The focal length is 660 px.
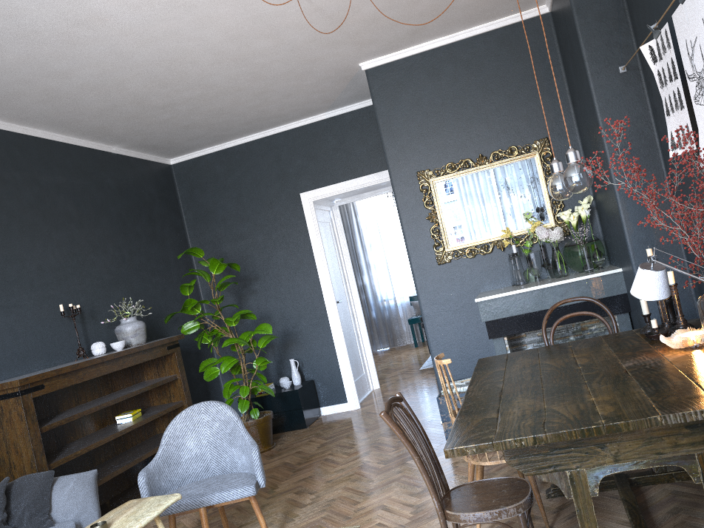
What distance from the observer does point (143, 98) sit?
5026mm

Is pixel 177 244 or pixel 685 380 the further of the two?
pixel 177 244

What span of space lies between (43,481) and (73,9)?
248 cm

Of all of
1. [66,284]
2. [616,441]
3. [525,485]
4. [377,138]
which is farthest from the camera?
[377,138]

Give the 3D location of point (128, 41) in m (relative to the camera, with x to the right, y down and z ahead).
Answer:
(-1.34, -1.34, 3.97)

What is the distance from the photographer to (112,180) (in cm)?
601

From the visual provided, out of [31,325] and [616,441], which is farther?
[31,325]

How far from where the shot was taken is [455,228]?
5.22 meters

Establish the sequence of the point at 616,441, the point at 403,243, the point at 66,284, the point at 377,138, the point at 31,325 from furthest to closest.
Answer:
the point at 403,243
the point at 377,138
the point at 66,284
the point at 31,325
the point at 616,441

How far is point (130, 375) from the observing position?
5537mm

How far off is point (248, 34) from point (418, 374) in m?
4.82

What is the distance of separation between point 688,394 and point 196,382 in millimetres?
5331

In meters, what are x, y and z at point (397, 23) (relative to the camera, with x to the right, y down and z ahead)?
(0.32, -1.71, 4.67)

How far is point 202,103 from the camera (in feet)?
17.9

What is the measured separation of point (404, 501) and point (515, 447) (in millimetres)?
1929

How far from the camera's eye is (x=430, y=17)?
15.4 ft

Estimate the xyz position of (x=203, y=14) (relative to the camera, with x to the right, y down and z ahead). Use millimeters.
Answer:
(-862, -1452, 3840)

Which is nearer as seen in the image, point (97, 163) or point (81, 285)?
point (81, 285)

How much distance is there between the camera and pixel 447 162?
5.24m

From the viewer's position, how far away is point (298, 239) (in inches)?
267

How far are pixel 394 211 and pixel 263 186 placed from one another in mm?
4589

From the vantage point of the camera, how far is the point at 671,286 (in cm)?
297

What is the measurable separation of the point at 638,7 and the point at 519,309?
79.1 inches
